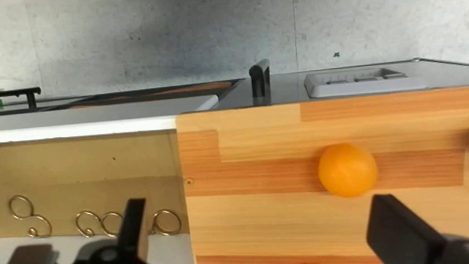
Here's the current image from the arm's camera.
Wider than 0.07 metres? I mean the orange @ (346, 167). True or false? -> false
